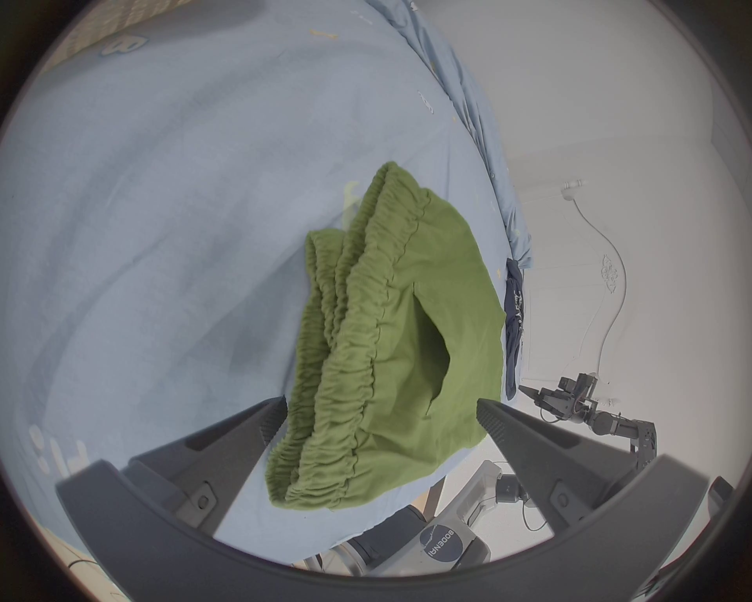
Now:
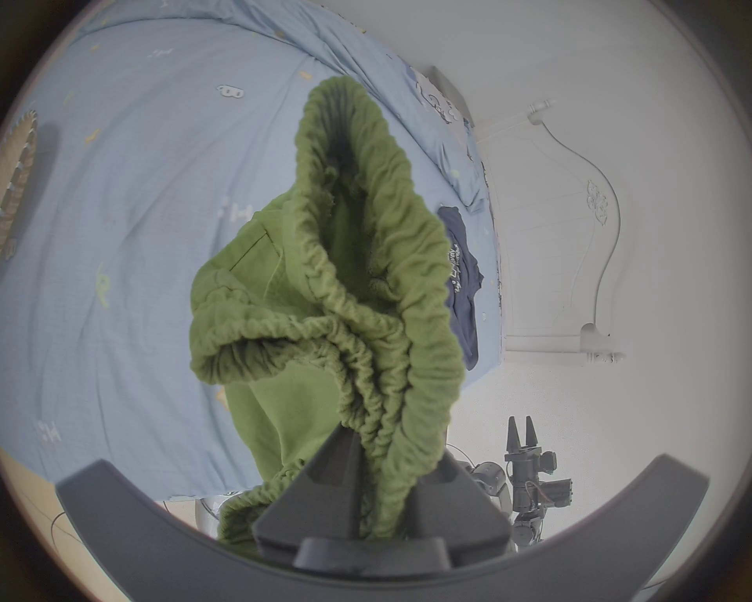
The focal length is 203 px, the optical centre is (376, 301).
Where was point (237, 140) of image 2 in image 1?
[439, 153]
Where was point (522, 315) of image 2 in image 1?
[538, 361]
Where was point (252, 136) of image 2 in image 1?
[445, 156]
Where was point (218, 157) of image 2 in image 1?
[434, 160]
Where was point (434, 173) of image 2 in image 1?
[504, 229]
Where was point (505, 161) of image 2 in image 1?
[537, 226]
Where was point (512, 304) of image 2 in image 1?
[530, 350]
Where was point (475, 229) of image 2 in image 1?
hidden
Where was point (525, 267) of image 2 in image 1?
[544, 319]
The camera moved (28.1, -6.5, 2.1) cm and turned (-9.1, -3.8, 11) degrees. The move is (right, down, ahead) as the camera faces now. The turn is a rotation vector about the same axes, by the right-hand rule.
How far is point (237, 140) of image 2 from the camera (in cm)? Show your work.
In image 1: (439, 153)
Lens distortion: too large to triangulate
Depth by eye ≈ 21.8 cm
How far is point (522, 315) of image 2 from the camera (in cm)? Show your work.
In image 1: (538, 361)
Lens distortion: too large to triangulate
Depth by eye ≈ 87.8 cm
